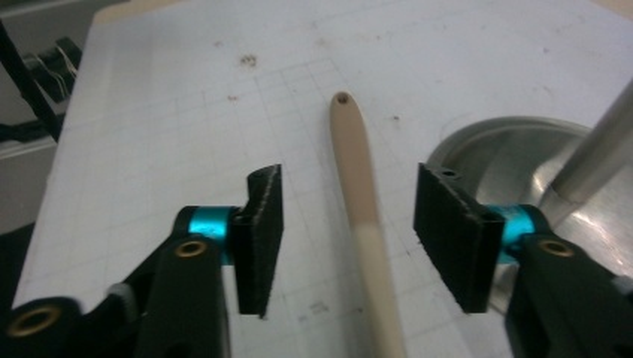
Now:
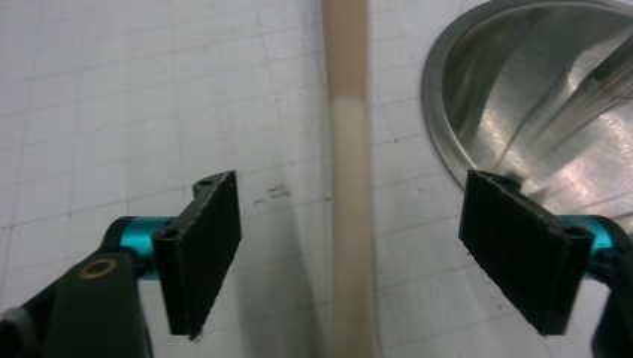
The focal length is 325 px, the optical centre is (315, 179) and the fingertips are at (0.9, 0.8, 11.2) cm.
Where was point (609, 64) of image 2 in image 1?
[560, 179]
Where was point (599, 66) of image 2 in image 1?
[554, 180]
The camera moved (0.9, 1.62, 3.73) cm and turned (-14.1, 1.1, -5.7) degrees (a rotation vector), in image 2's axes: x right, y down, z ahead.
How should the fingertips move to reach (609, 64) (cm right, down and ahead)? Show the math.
Match in image 1: (560, 179)
Lens distortion: small
Corrected for the turn = (560, 179) rotated by (14.1, -1.1, 5.7) degrees = (558, 123)
Shift in y = 123 − 64 = 59 px
Pixels from centre = 123 − 179 = -56 px
Depth = (focal length × move down − pixels from centre × move ahead) / shift = (325 × 1.62 − (-56) × 3.73) / 59 = (526.5 − (-208.88)) / 59 = 735.38 / 59 = 12.5 cm
Right of the camera = (x − centre x) × depth / focal length = (609 − 315) × 12.5 / 325 = 11.3 cm
Down from the camera = (y − centre y) × depth / focal length = (64 − 179) × 12.5 / 325 = -4.4 cm
From the fingertips = (right, down, depth) − fingertips = (11.3, -4.4, 12.5) − (0.9, 0.8, 11.2) = (10.4, -5.2, 1.3) cm
Would the fingertips close on that exact spot? no
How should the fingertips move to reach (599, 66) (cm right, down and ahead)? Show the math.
Match in image 1: (554, 180)
Lens distortion: small
Corrected for the turn = (554, 180) rotated by (14.1, -1.1, 5.7) degrees = (552, 123)
Shift in y = 123 − 66 = 57 px
Pixels from centre = 123 − 179 = -56 px
Depth = (focal length × move down − pixels from centre × move ahead) / shift = (325 × 1.62 − (-56) × 3.73) / 57 = (526.5 − (-208.88)) / 57 = 735.38 / 57 = 12.9 cm
Right of the camera = (x − centre x) × depth / focal length = (599 − 315) × 12.9 / 325 = 11.3 cm
Down from the camera = (y − centre y) × depth / focal length = (66 − 179) × 12.9 / 325 = -4.5 cm
From the fingertips = (right, down, depth) − fingertips = (11.3, -4.5, 12.9) − (0.9, 0.8, 11.2) = (10.4, -5.3, 1.7) cm
Would the fingertips close on that exact spot? no
